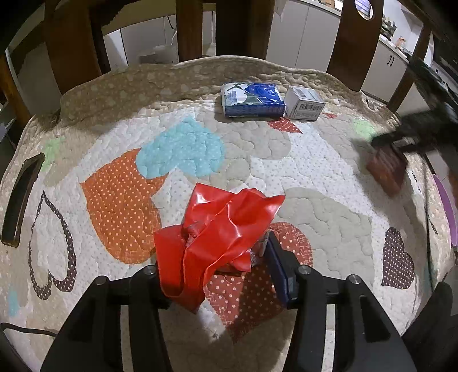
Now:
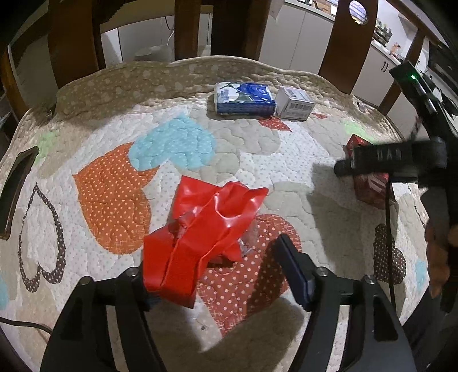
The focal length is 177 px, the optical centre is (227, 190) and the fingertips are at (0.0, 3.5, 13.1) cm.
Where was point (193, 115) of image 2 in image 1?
[201, 118]
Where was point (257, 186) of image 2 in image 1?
[270, 194]
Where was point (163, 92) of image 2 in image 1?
[168, 95]
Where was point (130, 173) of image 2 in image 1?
[138, 181]
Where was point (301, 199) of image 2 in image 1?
[313, 206]
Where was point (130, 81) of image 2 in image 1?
[134, 85]
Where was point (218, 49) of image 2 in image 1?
[223, 47]
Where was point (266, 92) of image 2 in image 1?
[275, 92]
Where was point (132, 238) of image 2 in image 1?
[142, 248]
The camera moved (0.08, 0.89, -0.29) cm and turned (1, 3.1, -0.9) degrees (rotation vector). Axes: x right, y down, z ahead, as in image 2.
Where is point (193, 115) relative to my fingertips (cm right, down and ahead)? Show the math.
Match in image 1: (201, 118)
Lens distortion: small
With the camera's turn undone = (201, 118) rotated by (-1, -3.1, 0.9) degrees = (192, 120)
Disparity in y = 120 - 115 = 5 px, too small to triangulate
Estimated depth ~ 19.8 cm
Right of the camera ~ -4.1 cm
Down from the camera ~ -9.1 cm
From the fingertips = (right, down, depth) - fingertips = (-4.1, -9.1, 19.8) - (0.0, 3.5, 13.1) = (-4.1, -12.6, 6.7) cm
Is that point where the fingertips would close? no
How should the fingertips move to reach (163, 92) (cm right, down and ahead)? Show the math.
Match in image 1: (168, 95)
Lens distortion: too large to triangulate
Estimated depth ~ 20.8 cm
Right of the camera ~ -9.1 cm
Down from the camera ~ -13.7 cm
From the fingertips = (right, down, depth) - fingertips = (-9.1, -13.7, 20.8) - (0.0, 3.5, 13.1) = (-9.1, -17.2, 7.7) cm
Is that point where the fingertips would close? no
